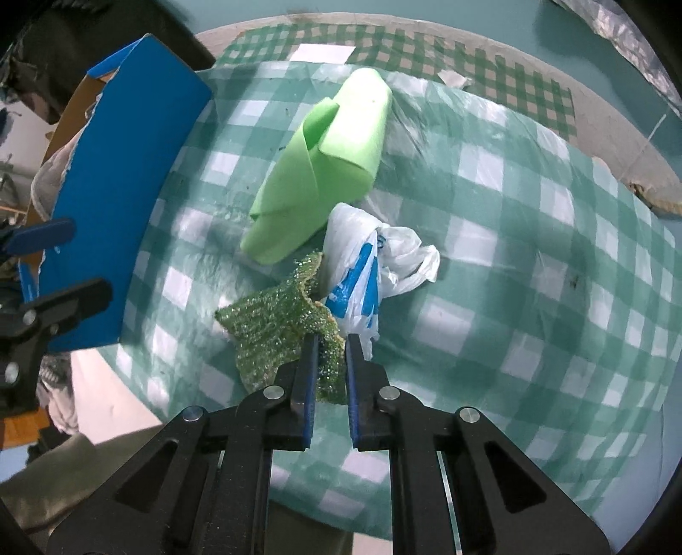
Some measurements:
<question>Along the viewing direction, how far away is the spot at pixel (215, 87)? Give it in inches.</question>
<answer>8.4 in.</answer>
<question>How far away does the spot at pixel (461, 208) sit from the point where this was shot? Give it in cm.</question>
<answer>15.8 cm.</answer>
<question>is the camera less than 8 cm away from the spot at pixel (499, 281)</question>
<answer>No.</answer>
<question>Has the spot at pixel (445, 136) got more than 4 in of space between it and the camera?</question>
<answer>Yes.</answer>
